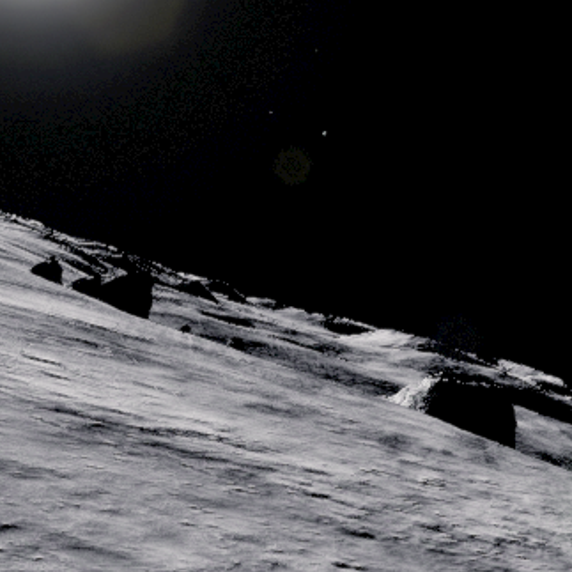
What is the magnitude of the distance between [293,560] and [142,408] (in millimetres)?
12195

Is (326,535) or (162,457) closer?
(326,535)

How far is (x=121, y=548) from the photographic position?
10575 millimetres

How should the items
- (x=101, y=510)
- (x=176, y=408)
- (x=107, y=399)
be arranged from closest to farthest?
(x=101, y=510) → (x=107, y=399) → (x=176, y=408)

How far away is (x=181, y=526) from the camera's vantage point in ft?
40.3

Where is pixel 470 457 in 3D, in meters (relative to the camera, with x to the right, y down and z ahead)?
(12.12, 11.14, 36.33)

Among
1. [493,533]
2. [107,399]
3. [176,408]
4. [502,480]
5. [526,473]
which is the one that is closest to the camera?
[493,533]

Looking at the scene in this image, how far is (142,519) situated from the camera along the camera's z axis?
476 inches

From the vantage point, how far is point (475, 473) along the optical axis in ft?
102

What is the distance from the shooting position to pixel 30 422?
1670 cm

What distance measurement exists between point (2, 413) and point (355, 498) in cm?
1052

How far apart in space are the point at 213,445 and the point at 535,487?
21571 millimetres

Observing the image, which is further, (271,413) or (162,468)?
(271,413)

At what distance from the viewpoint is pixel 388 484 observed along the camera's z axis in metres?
22.3

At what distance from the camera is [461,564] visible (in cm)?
1501

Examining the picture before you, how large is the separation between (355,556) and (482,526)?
864cm

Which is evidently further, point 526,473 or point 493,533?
point 526,473

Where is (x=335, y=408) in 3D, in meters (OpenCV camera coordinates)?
(3.82, 8.67, 40.97)

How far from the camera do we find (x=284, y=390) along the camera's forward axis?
42.2 metres

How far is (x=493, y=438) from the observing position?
2259 inches

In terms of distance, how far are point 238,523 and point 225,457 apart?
569cm

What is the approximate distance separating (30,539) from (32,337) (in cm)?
2392

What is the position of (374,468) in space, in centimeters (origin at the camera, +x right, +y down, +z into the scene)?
(396, 780, 2463)
